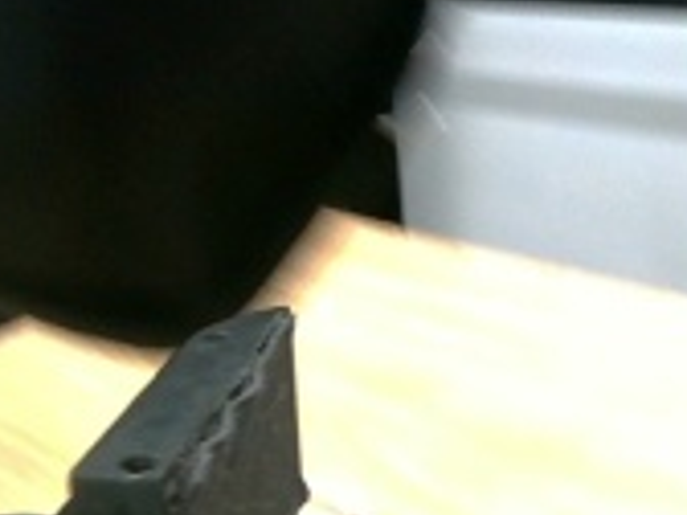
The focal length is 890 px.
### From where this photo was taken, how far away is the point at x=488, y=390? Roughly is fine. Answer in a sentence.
Measured from the camera, the point at x=488, y=390 is 51 cm away.

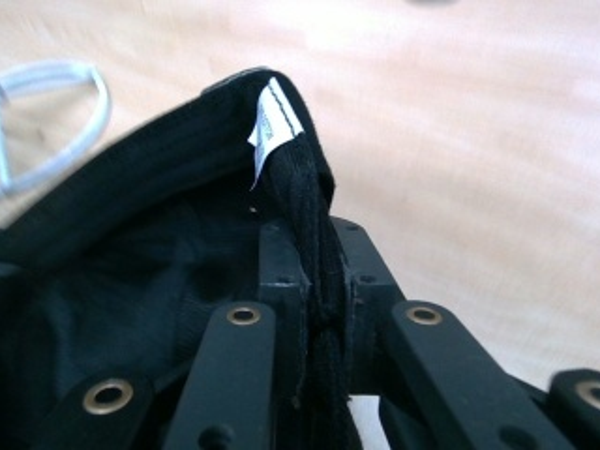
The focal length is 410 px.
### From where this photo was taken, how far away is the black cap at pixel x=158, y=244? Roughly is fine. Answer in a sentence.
Measured from the camera, the black cap at pixel x=158, y=244 is 18 cm away.

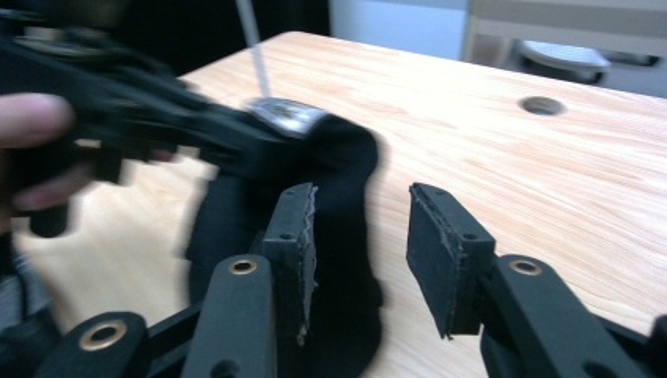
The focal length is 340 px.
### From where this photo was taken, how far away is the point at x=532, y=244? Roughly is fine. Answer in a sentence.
Measured from the camera, the point at x=532, y=244 is 27 cm away.

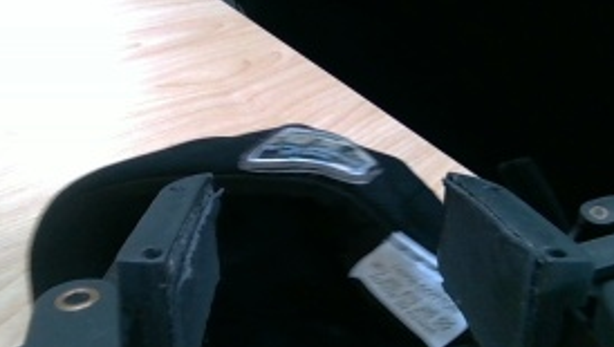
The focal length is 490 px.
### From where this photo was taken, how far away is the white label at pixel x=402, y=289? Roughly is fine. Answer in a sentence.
Measured from the camera, the white label at pixel x=402, y=289 is 16 cm away.

